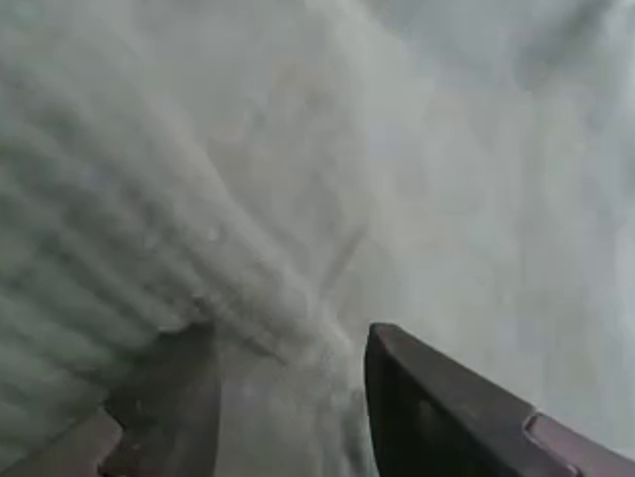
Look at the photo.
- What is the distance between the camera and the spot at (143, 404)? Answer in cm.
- Roughly 7.1 centimeters
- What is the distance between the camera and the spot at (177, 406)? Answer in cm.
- Roughly 7.1 centimeters
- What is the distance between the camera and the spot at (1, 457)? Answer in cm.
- Roughly 8.6 centimeters
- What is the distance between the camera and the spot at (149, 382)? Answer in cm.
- Roughly 7.8 centimeters
